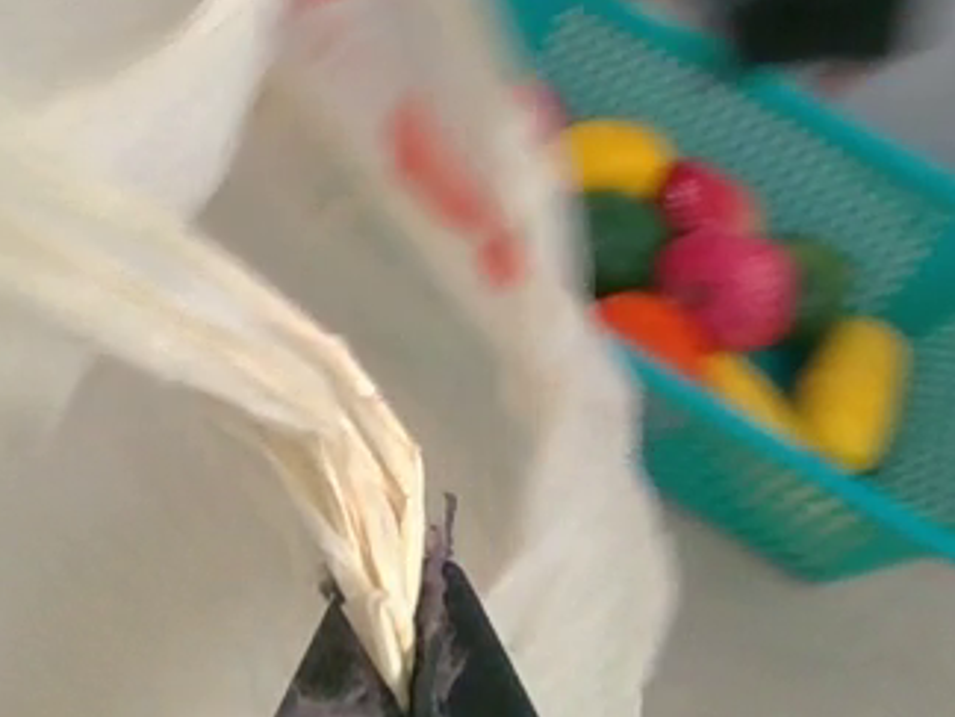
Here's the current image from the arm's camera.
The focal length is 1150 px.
Q1. To get rid of the fruits with a single half-width crop, which side should I cut away, left or right?
A1. Right.

Q2. Which half of the picture would contain the fruits, right or left, after a flip that keeps the top and bottom edges where they are?
A2. Left.

